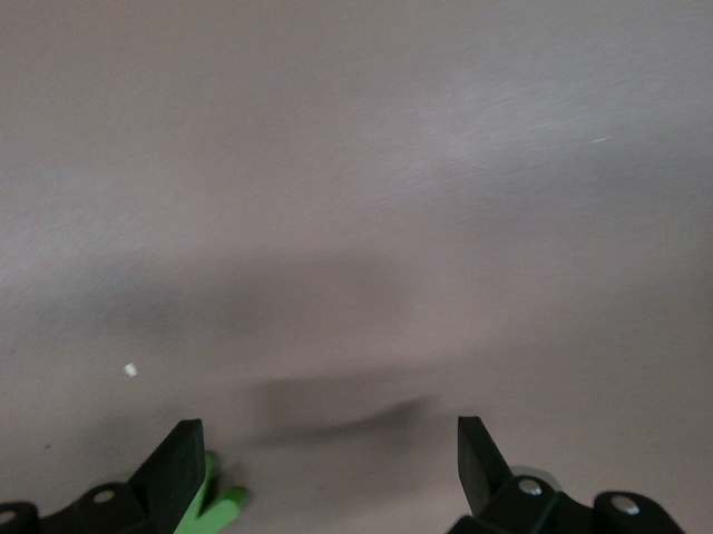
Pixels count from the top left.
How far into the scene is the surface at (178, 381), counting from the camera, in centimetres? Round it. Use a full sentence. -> The surface at (178, 381) has a depth from the camera of 17 cm.
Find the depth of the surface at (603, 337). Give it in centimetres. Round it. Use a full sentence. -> The surface at (603, 337) is at a depth of 17 cm.
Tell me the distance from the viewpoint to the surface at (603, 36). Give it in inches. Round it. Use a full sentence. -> The estimated depth of the surface at (603, 36) from the camera is 6 in.
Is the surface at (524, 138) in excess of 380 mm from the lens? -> no
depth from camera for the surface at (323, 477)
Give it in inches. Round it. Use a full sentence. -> The depth of the surface at (323, 477) is 7 in.
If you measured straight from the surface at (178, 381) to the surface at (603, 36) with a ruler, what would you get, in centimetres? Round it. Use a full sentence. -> The segment joining the surface at (178, 381) and the surface at (603, 36) has a length of 21 cm.
